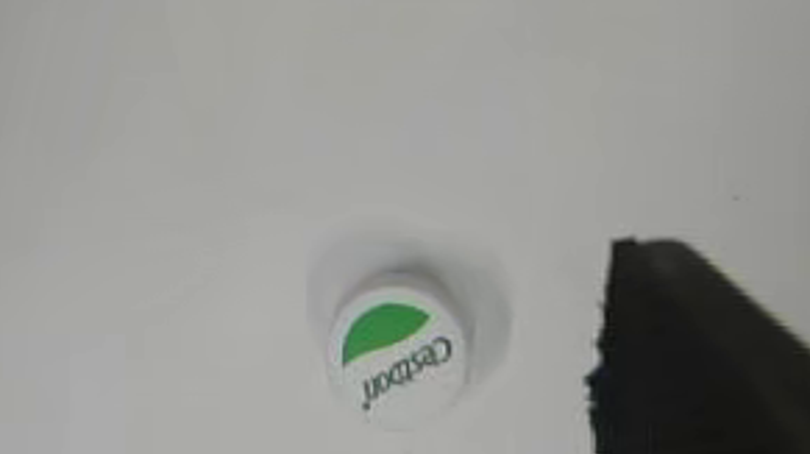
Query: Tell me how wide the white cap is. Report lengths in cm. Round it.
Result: 3
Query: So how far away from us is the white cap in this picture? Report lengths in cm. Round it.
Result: 29
